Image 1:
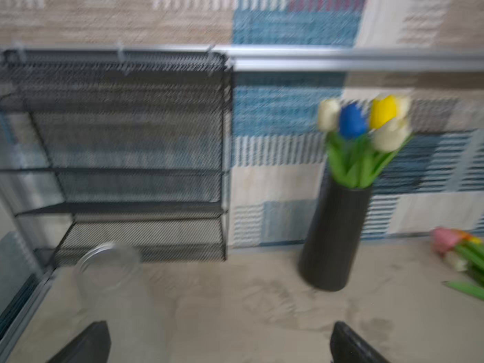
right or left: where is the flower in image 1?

Right.

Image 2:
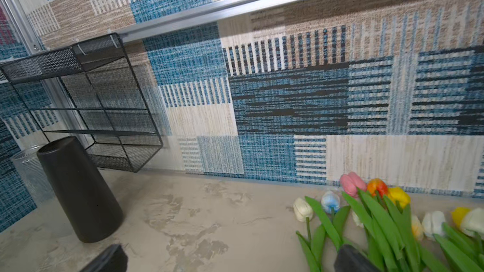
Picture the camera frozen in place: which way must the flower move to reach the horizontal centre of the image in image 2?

Left.

